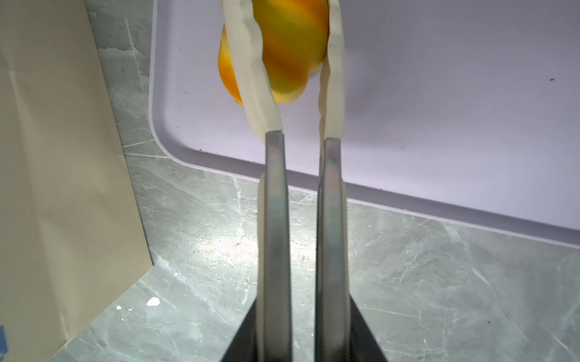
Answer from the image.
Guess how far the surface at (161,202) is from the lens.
203 mm
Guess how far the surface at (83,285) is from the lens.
153 mm
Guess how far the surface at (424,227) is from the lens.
185 mm
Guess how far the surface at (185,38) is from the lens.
169 mm
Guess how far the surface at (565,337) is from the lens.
193 mm
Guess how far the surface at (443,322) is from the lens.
201 mm
